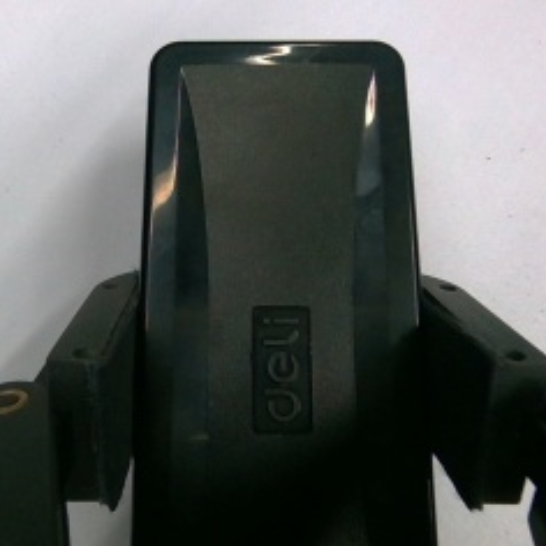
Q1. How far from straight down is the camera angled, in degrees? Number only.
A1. 17

